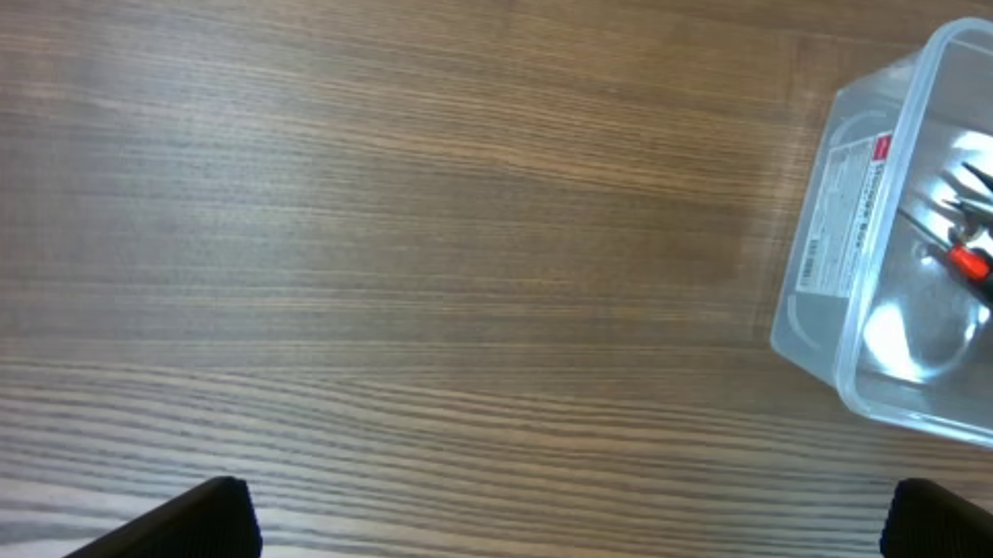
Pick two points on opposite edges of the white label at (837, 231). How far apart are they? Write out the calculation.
Real size ≈ 7.8 cm
Opposite edges: (822, 294), (861, 140)
Apparent size = √((861 - 822)² + (294 - 140)²) = 159 px
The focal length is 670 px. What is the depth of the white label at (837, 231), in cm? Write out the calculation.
Distance = focal length × real size / apparent size = 670 × 7.8 / 159 = 32.9 cm
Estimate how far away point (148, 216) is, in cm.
33.4
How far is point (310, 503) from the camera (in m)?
0.359
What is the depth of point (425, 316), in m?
0.360
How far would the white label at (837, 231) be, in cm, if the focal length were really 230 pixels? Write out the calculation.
Distance = focal length × real size / apparent size = 230 × 7.8 / 159 = 11.3 cm
